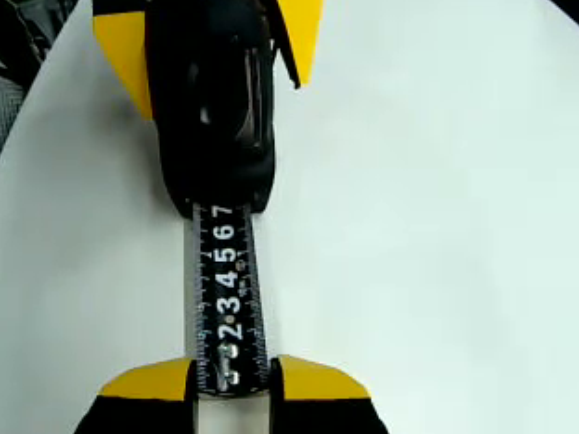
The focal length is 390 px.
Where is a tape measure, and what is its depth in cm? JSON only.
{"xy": [232, 344], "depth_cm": 12.1}
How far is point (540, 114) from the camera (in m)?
0.206
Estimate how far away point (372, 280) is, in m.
0.149
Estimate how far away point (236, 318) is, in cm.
12.7
